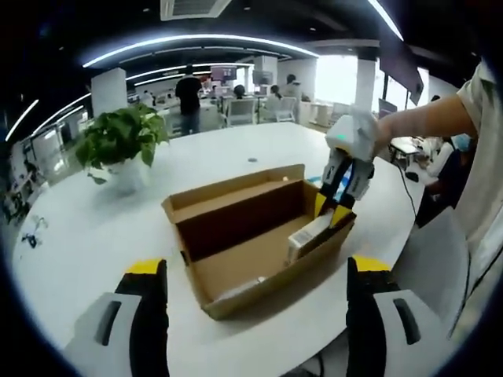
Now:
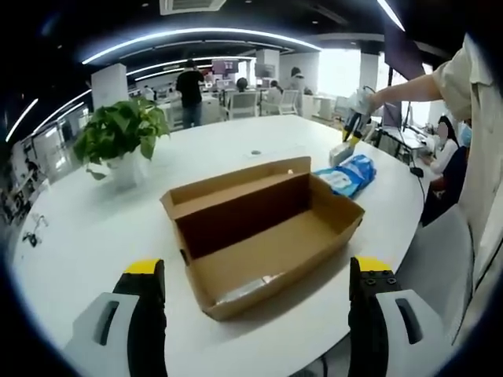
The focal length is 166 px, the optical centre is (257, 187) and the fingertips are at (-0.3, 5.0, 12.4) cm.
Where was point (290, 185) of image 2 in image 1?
[285, 192]
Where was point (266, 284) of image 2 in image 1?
[261, 281]
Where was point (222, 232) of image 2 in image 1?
[220, 235]
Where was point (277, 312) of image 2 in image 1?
[273, 310]
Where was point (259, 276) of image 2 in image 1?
[256, 276]
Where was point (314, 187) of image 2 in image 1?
[308, 193]
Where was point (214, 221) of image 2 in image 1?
[213, 225]
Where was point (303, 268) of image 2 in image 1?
[296, 268]
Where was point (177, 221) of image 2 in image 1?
[177, 224]
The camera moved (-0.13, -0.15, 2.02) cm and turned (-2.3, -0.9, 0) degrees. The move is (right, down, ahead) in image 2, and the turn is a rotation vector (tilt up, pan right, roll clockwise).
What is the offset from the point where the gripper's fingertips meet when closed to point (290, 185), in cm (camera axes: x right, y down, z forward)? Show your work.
In image 1: (285, 192)
Lens distortion: small
Without the rotation = (285, 192) rotated by (2.3, 0.9, 0) degrees = (288, 185)
Disparity in x = 288 - 290 = -2 px, too small to triangulate
Depth by eye ≈ 33.6 cm
Right of the camera = (x - centre x) * depth / focal length = (290 - 257) * 33.6 / 166 = 6.7 cm
Down from the camera = (y - centre y) * depth / focal length = (185 - 187) * 33.6 / 166 = -0.4 cm
Offset = (right, down, depth) - fingertips = (6.7, -0.4, 33.6) - (-0.3, 5.0, 12.4) = (7.0, -5.4, 21.2) cm
Is that point where the fingertips would close? no
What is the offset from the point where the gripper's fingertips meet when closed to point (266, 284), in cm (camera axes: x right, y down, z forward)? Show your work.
In image 1: (261, 281)
Lens distortion: significant, but it mostly cancels in the depth
Without the rotation = (261, 281) rotated by (2.3, 0.9, 0) degrees = (263, 272)
Disparity in y = 272 - 284 = -12 px
Pixels from centre = 272 - 187 = 85 px
Depth = (focal length * move down - pixels from centre * move ahead) / disparity = (166 * (-0.15) - 85 * 2.02) / (-12) = (-24.9 - 171.7) / (-12) = -196.6 / (-12) = 16.4 cm
Right of the camera ≈ 0.9 cm
Down from the camera ≈ 11.0 cm
Offset = (right, down, depth) - fingertips = (0.9, 11.0, 16.4) - (-0.3, 5.0, 12.4) = (1.2, 6.0, 4.0) cm
Is that point where the fingertips would close? no
